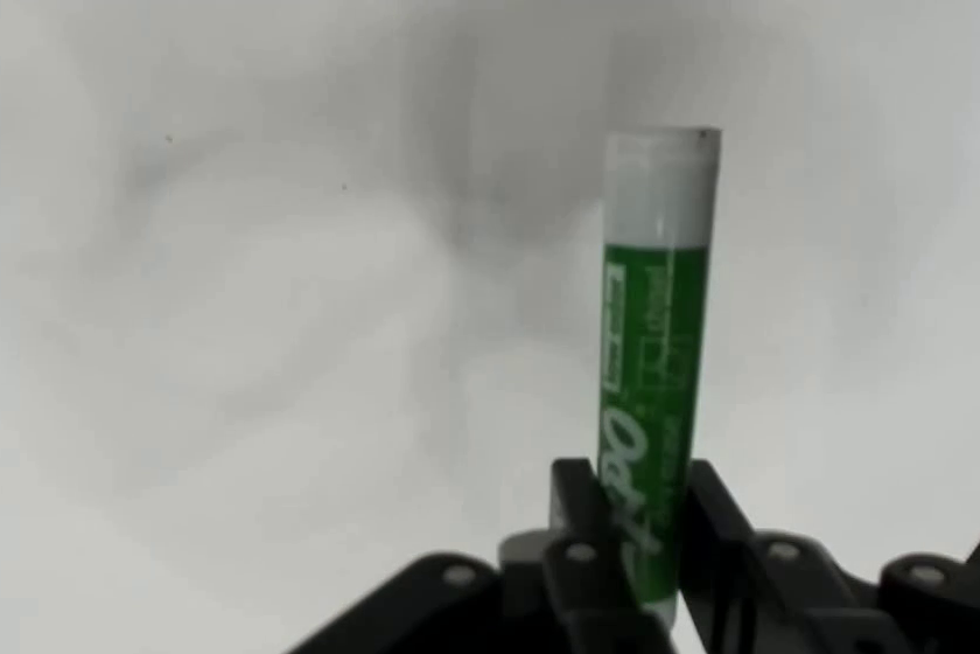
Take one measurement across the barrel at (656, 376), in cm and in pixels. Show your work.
Actual span ≈ 1.8 cm
Edge pixels: (599, 372), (698, 380)
Span in the image = √((698 − 599)² + (380 − 372)²) = 99 px
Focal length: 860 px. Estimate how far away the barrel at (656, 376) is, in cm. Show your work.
Distance = focal length × actual span / span in the image = 860 × 1.8 / 99 = 15.6 cm
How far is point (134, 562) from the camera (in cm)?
32.0
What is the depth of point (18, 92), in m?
0.250
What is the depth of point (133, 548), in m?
0.318
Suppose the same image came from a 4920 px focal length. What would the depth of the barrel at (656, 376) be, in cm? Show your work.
Distance = focal length × actual span / span in the image = 4920 × 1.8 / 99 = 89.5 cm
